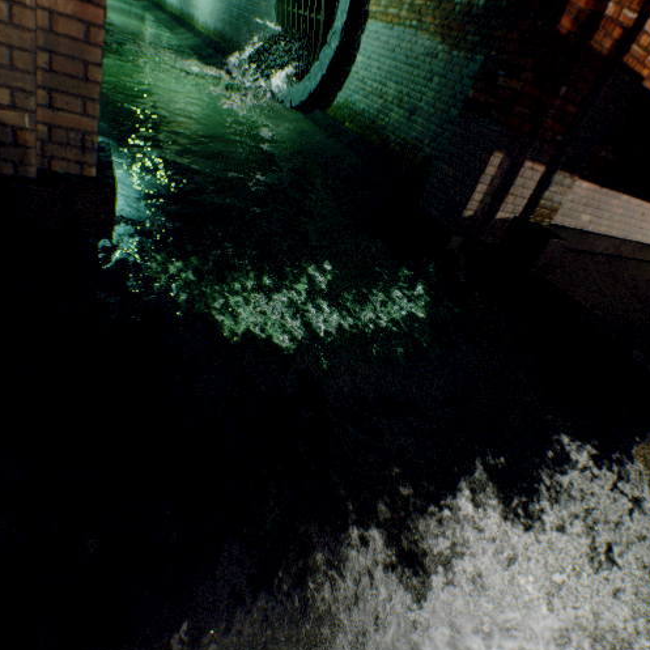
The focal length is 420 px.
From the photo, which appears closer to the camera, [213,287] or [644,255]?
[213,287]

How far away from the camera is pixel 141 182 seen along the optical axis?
12.6 feet

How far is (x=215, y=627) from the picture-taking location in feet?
4.49

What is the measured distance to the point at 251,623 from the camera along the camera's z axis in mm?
1495

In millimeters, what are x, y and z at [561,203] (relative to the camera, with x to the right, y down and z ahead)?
(2574, -1335, 4295)

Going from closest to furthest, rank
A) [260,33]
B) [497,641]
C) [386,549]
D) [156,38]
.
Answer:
1. [386,549]
2. [497,641]
3. [260,33]
4. [156,38]

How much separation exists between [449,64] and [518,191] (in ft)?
7.46

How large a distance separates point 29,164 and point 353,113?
228 inches

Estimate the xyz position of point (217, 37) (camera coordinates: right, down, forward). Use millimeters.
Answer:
(-3587, -9721, 13541)

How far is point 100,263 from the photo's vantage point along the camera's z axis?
99.9 inches

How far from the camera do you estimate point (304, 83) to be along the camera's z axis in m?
7.79

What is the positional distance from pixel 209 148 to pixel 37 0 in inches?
160

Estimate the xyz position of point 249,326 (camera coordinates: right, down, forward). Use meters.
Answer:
(-0.50, -0.01, 2.86)

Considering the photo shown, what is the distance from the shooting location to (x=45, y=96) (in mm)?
2246

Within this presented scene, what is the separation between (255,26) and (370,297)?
10.6m

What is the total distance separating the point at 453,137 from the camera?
4.17 meters

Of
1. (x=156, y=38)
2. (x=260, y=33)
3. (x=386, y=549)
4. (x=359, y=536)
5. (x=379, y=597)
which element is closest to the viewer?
(x=359, y=536)

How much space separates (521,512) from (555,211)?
3145mm

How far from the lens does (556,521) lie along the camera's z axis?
3696 mm

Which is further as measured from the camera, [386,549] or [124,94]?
[124,94]

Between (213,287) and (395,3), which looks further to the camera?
(395,3)

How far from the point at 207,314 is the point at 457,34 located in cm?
487

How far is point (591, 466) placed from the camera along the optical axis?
2569 mm
